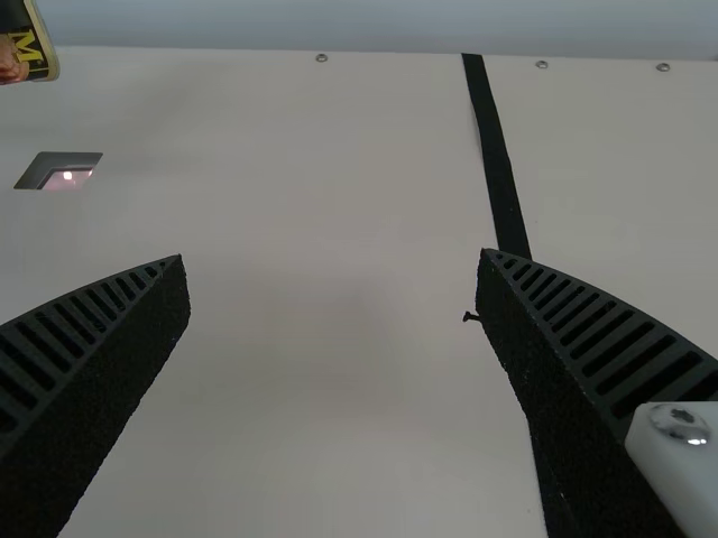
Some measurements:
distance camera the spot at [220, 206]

About 36.7 cm

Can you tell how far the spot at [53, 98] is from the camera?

About 46.2 cm

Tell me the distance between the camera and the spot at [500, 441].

About 25.7 cm

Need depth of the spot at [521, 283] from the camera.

About 10.0 cm

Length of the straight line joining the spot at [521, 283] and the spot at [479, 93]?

About 41.7 cm

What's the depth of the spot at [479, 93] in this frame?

About 46.2 cm

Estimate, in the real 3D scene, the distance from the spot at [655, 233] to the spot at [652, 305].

About 7.4 cm

